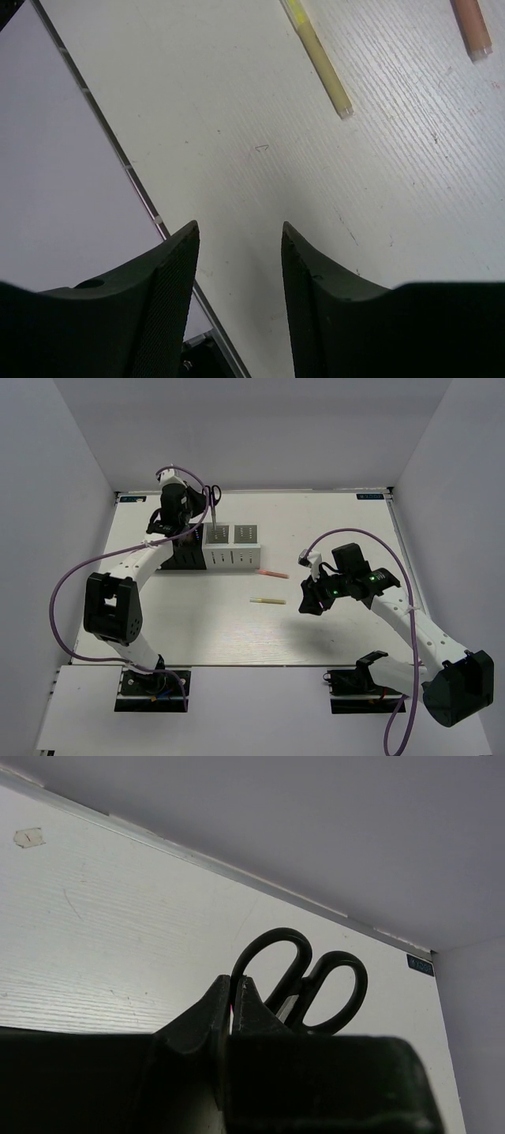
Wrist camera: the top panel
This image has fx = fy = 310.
Compared with the jaws, is the thin yellow pencil at pixel (319, 57) on the left or the right?
right
Distance from the end of the fingers to the pink pen at pixel (472, 27), please. Measure in centimetres. Digits only.
21
how far ahead along the gripper direction is the thin yellow pencil at pixel (319, 57)
Measure in centimetres. Digits only.
16
